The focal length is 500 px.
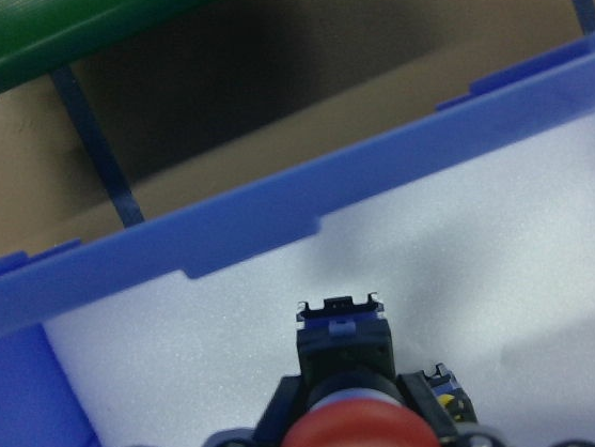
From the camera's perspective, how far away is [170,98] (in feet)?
0.761

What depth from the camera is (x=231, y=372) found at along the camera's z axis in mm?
224

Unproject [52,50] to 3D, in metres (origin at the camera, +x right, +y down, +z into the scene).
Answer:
(-0.080, -0.056, 0.164)

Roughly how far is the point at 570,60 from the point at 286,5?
0.154 metres

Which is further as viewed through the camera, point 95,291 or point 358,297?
point 358,297

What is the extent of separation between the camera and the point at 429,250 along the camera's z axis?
0.726 feet

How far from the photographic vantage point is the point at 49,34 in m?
0.161

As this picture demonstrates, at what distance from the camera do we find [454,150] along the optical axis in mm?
101

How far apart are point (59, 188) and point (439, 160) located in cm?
19.5

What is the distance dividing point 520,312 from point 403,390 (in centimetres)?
11.0

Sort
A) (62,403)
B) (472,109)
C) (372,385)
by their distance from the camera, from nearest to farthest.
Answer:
(472,109), (372,385), (62,403)

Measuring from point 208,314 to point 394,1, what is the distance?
0.547 feet

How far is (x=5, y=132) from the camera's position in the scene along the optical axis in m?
0.232

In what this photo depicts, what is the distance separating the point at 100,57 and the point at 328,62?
0.341ft

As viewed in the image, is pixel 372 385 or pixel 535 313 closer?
pixel 372 385

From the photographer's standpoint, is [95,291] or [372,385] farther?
[372,385]

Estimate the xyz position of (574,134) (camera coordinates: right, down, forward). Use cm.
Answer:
(12.3, -4.0, 21.7)

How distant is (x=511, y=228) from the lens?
0.725ft

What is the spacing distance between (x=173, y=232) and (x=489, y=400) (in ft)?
0.627

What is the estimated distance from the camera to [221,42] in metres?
0.230

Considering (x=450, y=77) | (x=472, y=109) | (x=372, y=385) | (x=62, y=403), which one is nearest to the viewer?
(x=472, y=109)

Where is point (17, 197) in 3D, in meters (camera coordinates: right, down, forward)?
(-0.131, -0.012, 0.236)

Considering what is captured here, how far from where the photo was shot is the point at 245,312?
222 mm
